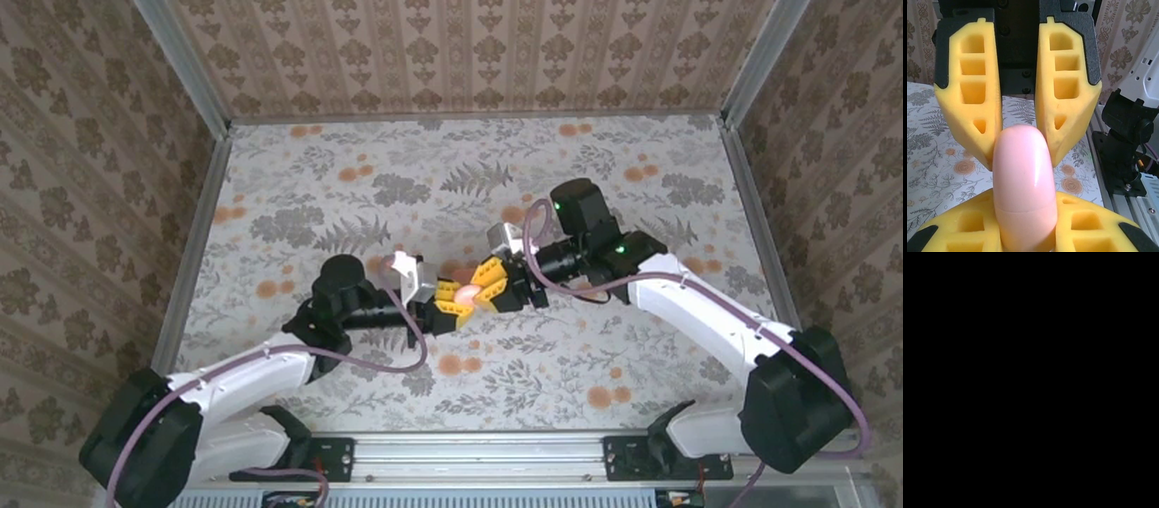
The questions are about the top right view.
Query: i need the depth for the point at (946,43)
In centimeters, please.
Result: 8.9
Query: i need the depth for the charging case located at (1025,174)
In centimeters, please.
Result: 6.0
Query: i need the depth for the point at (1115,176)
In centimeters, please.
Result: 40.3
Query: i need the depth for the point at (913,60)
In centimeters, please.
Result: 70.6
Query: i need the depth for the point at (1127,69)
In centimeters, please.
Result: 66.3
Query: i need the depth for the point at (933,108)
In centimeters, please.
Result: 54.6
